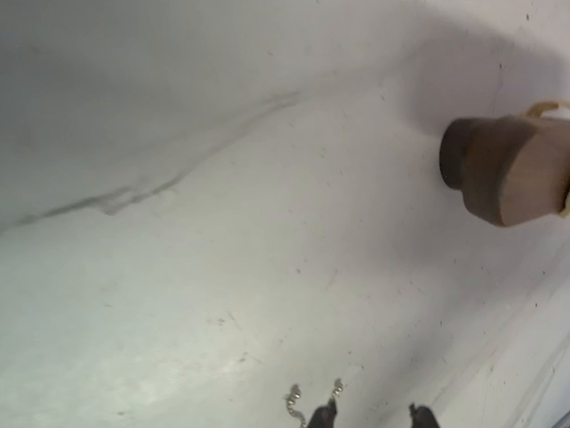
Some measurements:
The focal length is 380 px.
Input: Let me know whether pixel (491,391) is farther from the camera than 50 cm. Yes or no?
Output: no
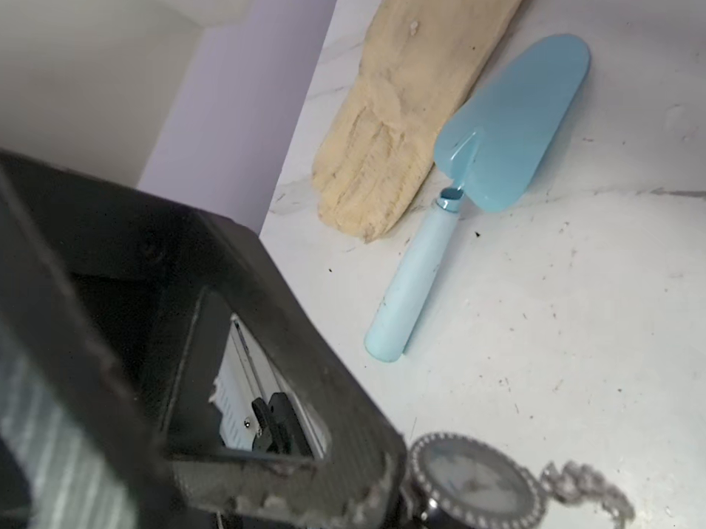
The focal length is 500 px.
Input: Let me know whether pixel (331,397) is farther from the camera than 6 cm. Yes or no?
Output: yes
